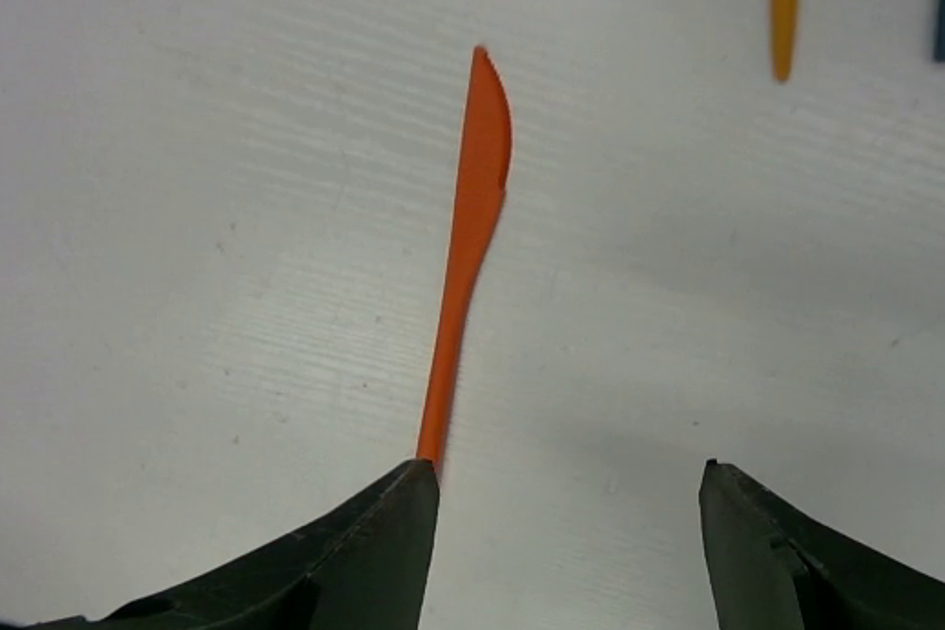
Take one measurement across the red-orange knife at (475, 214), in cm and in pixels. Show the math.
Real size: about 12.5 cm
Opposite edges: (439, 472), (496, 72)
Apparent size = sqrt((496 - 439)^2 + (472 - 72)^2) = 404 px
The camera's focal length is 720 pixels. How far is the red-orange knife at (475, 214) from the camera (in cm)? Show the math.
Distance = focal length * real size / apparent size = 720 * 12.5 / 404 = 22.3 cm
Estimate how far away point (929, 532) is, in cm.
23.2
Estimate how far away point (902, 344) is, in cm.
20.8
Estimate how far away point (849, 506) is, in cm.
23.1
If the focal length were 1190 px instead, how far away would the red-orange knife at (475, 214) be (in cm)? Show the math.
Distance = focal length * real size / apparent size = 1190 * 12.5 / 404 = 36.8 cm
